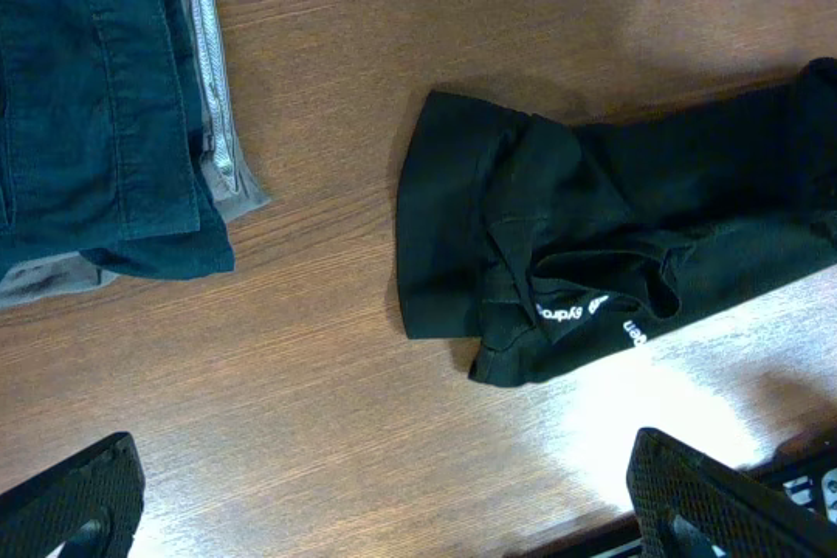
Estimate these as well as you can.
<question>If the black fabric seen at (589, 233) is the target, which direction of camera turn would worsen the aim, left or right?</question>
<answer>Left.</answer>
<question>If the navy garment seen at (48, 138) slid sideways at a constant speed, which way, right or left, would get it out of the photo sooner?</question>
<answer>Left.</answer>
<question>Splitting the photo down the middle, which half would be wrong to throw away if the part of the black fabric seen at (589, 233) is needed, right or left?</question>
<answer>Right.</answer>
